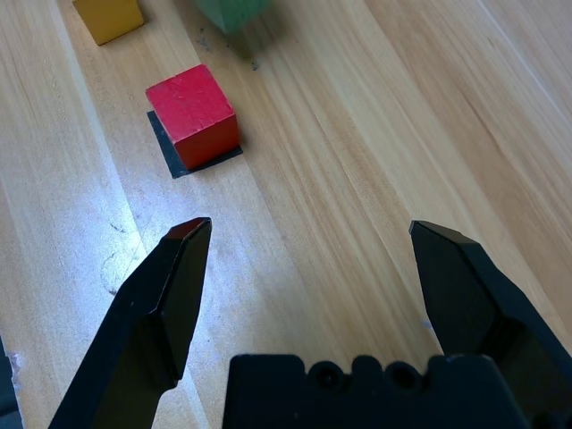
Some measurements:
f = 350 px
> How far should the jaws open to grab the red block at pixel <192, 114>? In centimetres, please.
About 4.0 centimetres, judging by the image.
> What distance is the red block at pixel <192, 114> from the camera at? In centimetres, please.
Around 20.1 centimetres.
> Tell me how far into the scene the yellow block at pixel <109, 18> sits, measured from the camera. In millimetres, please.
Close to 244 millimetres.
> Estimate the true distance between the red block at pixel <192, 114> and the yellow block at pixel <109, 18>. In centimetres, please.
It comes to 11.4 centimetres.
